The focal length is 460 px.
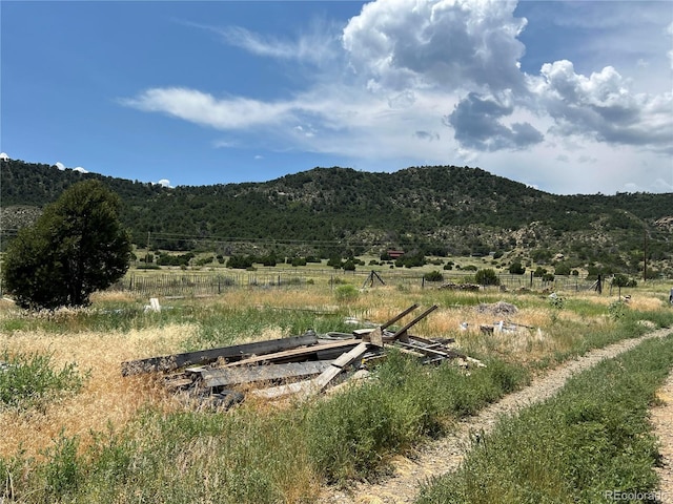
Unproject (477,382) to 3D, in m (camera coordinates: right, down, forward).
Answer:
(2.87, 2.65, 9.39)

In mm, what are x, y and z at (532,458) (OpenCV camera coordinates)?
(2186, 2303, 5164)

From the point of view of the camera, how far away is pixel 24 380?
6.49 metres

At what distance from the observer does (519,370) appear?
11398mm

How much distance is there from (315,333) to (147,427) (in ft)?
26.1

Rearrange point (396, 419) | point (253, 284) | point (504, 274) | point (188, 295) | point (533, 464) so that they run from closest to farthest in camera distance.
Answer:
1. point (533, 464)
2. point (396, 419)
3. point (188, 295)
4. point (253, 284)
5. point (504, 274)

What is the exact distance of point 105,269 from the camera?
63.6ft

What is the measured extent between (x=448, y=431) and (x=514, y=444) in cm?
186

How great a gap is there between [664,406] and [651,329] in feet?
51.9

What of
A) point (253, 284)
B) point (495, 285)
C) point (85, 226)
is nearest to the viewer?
point (85, 226)

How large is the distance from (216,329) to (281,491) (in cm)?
896

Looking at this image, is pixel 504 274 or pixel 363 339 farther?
pixel 504 274

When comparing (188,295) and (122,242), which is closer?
(122,242)

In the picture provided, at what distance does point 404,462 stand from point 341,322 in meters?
9.42

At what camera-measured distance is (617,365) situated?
452 inches

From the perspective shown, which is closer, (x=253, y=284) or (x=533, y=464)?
(x=533, y=464)

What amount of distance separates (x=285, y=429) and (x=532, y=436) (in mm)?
3080

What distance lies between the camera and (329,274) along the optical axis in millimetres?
55781

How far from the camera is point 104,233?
1892cm

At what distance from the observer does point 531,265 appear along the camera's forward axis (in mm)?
79688

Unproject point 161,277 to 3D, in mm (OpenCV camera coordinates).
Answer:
(-15693, 2309, 41531)

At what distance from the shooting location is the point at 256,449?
17.1 ft

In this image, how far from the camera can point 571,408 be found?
6547 mm
